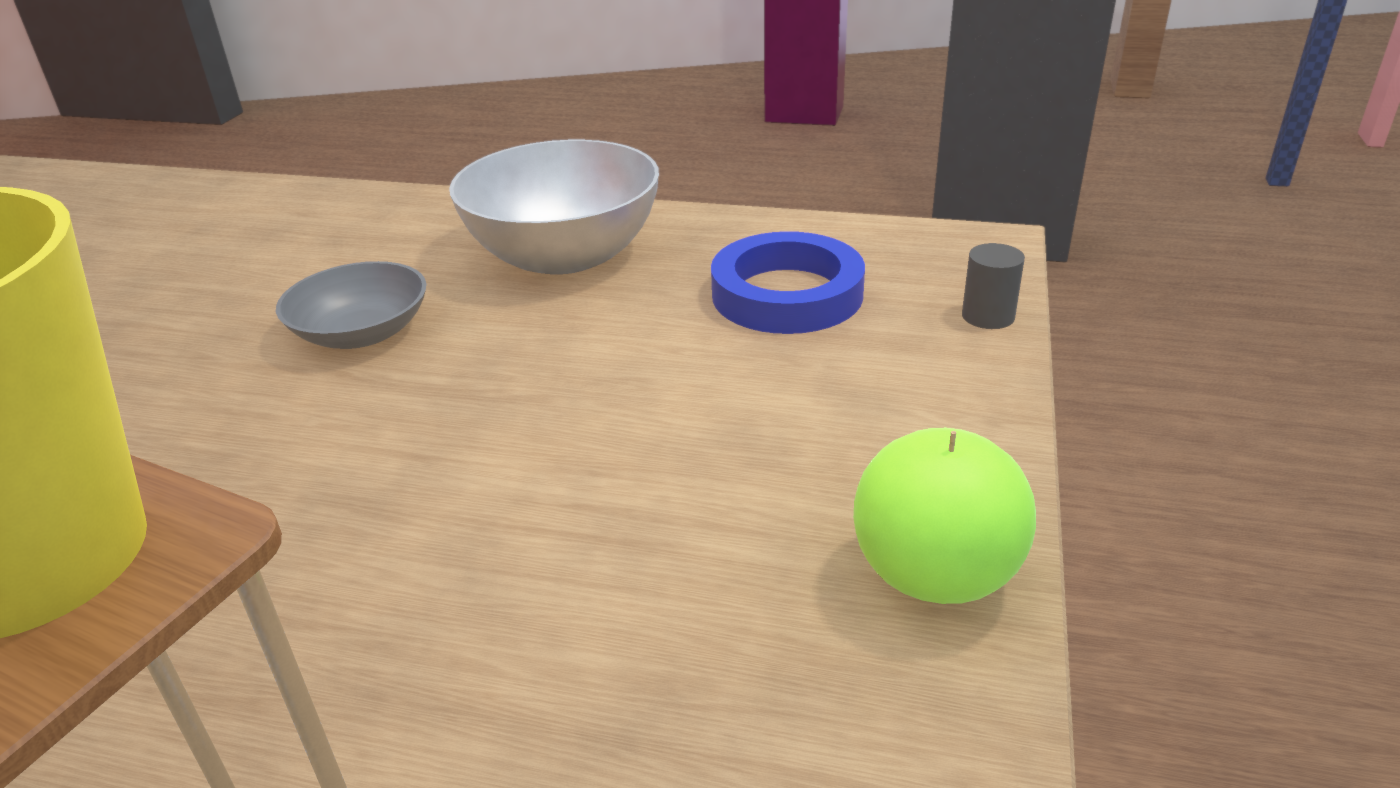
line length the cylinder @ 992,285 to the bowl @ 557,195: 37.0 centimetres.
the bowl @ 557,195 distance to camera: 84.2 centimetres.
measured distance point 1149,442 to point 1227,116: 170.8 centimetres.
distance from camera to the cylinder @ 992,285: 66.9 centimetres.
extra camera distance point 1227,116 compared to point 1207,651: 160.1 centimetres.
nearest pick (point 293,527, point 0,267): Point 0,267.
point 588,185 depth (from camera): 84.0 centimetres.
